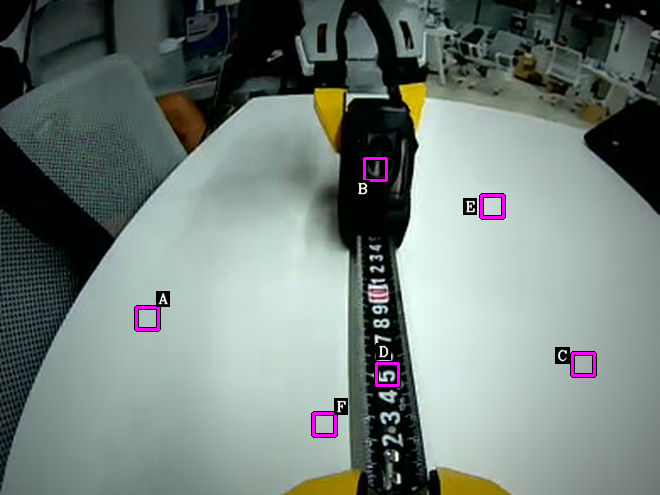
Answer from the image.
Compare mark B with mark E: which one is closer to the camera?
mark B
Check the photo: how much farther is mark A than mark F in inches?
2.0 in
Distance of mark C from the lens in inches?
6.1 in
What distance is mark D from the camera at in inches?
5.9 in
